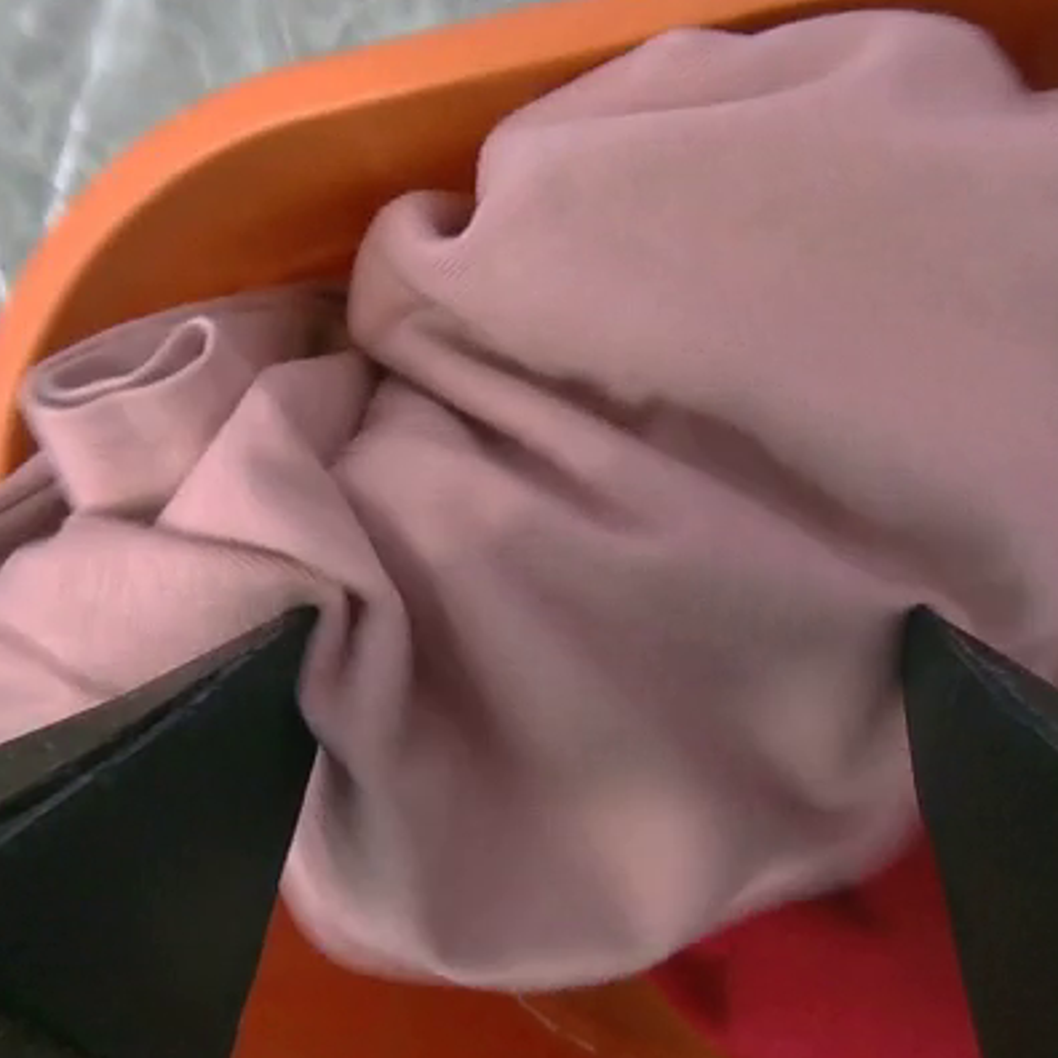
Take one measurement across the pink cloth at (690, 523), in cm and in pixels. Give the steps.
Real span ≈ 12.2 cm
Edge pixels: (571, 86), (793, 898)
Span in the image = √((793 − 571)² + (898 − 86)²) = 842 px
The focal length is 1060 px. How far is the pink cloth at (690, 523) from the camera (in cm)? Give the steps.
Distance from the camera = focal length × real span / span in the image = 1060 × 12.2 / 842 = 15.4 cm
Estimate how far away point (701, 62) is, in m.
0.141
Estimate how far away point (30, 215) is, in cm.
33.7
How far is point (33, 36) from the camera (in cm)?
33.0
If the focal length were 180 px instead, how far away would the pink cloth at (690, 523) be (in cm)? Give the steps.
Distance from the camera = focal length × real span / span in the image = 180 × 12.2 / 842 = 2.6 cm
